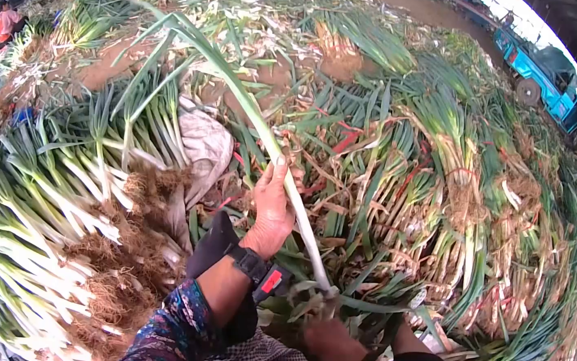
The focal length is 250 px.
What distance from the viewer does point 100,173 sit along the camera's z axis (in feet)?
2.047

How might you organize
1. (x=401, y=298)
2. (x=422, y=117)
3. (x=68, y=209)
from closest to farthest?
(x=68, y=209)
(x=401, y=298)
(x=422, y=117)

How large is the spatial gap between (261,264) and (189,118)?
0.934 meters

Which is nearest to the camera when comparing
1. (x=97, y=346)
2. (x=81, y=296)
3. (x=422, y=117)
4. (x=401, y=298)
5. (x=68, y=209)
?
(x=97, y=346)

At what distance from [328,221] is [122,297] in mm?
680

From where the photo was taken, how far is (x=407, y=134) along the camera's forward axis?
101.1 centimetres

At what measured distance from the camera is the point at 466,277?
2.451ft

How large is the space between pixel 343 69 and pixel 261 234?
134.9cm

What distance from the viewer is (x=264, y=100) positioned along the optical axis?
1.250 meters

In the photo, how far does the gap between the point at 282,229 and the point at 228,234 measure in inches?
4.39

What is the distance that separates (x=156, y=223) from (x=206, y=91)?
0.744 m

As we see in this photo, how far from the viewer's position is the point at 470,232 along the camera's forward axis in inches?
30.44

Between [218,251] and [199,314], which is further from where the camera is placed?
[218,251]

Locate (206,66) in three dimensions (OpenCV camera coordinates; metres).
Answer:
(-0.460, -0.668, 1.304)

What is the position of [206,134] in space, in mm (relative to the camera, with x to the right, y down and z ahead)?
(-344, -195, 1010)

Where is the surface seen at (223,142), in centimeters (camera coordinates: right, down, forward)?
(-27.0, -15.7, 101.1)

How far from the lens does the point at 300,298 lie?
2.009ft

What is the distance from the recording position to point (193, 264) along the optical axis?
0.406 meters

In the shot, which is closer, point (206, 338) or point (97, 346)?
point (206, 338)

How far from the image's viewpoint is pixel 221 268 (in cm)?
35.5

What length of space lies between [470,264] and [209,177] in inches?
43.40

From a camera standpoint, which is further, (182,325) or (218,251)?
(218,251)

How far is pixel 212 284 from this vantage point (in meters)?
0.342
